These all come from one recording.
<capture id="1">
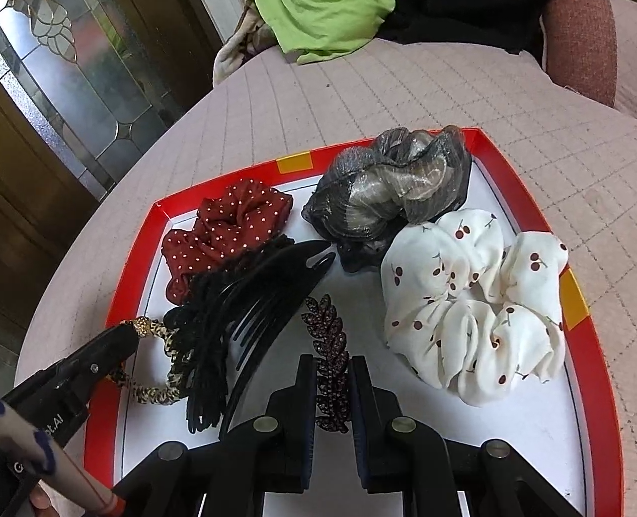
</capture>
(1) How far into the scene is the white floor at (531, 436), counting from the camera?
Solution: In this image, the depth of the white floor at (531, 436) is roughly 3.7 in.
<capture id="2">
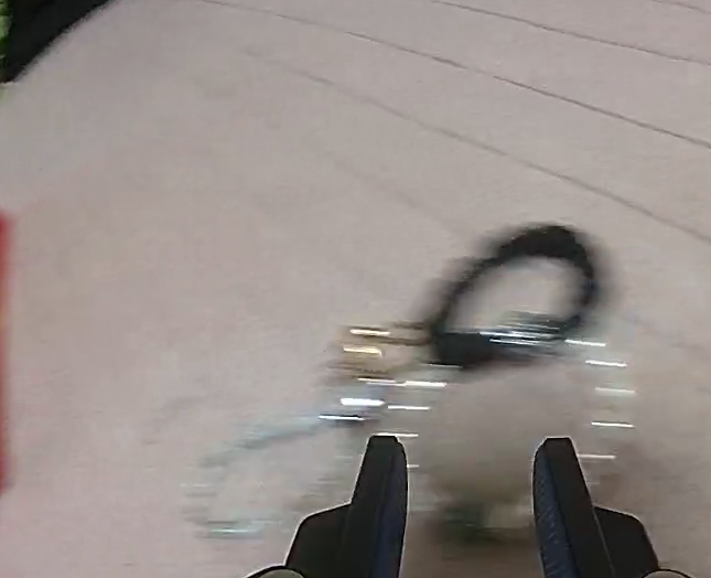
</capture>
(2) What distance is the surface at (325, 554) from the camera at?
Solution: The surface at (325, 554) appears at a camera distance of 3.5 in.
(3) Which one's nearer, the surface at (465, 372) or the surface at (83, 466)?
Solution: For the surface at (465, 372) versus the surface at (83, 466), closer to the camera is the surface at (465, 372).
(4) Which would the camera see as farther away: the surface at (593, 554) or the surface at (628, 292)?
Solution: In this photo, of the surface at (593, 554) and the surface at (628, 292), the more distant one is the surface at (628, 292).
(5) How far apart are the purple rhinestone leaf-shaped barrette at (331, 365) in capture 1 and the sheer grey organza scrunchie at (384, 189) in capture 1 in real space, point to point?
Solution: In the real scene, the purple rhinestone leaf-shaped barrette at (331, 365) in capture 1 and the sheer grey organza scrunchie at (384, 189) in capture 1 are separated by 2.9 in, point to point.
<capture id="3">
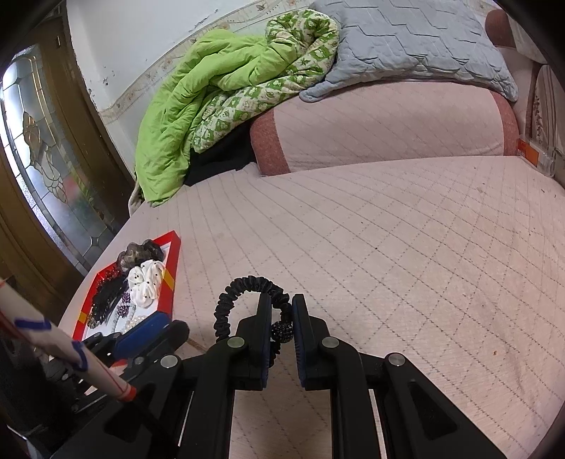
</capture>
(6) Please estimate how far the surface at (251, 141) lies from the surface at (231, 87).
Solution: The distance of the surface at (251, 141) from the surface at (231, 87) is about 7.0 in.
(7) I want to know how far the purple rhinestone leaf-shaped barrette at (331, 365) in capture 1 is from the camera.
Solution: The z-distance from the camera to the purple rhinestone leaf-shaped barrette at (331, 365) in capture 1 is 4.7 in.
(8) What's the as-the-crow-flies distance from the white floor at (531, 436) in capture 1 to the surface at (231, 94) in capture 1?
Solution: The direct distance between the white floor at (531, 436) in capture 1 and the surface at (231, 94) in capture 1 works out to 20.1 in.
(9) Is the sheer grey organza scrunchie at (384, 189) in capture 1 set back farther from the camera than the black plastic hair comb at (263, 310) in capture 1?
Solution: No.
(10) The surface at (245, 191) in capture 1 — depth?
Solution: The surface at (245, 191) in capture 1 is at a depth of 7.9 in.
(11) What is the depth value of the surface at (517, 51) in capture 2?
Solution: The depth at the surface at (517, 51) in capture 2 is 10.7 in.
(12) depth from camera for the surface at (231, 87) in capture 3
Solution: The camera is separated from the surface at (231, 87) in capture 3 by 19.0 in.
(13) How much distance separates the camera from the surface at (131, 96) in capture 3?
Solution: The distance from the camera to the surface at (131, 96) in capture 3 comes out to 28.5 in.
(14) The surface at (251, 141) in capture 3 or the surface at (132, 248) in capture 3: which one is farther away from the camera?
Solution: Comparing the surface at (132, 248) in capture 3 and the surface at (251, 141) in capture 3, the more distant object is the surface at (251, 141) in capture 3.
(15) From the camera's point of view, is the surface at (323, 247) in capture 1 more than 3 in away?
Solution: Yes.
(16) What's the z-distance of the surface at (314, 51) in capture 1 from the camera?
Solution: The distance between the lens and the surface at (314, 51) in capture 1 is 14.5 in.
